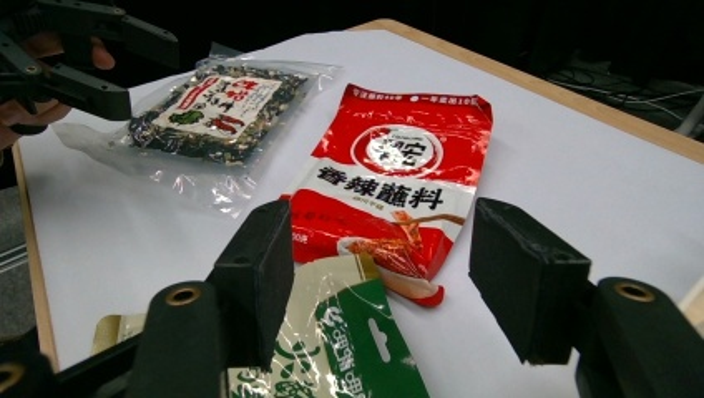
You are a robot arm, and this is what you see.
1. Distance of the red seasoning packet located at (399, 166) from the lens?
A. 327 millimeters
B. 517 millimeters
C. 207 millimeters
A. 327 millimeters
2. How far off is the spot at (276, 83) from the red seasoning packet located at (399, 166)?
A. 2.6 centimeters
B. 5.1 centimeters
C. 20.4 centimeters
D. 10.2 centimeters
C. 20.4 centimeters
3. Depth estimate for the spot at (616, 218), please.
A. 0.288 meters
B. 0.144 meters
A. 0.288 meters
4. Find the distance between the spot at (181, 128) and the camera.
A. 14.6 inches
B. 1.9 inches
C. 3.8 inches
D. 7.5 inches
A. 14.6 inches
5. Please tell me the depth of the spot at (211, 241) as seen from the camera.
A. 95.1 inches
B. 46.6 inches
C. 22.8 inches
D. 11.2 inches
D. 11.2 inches
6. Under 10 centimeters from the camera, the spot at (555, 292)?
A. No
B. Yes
B. Yes
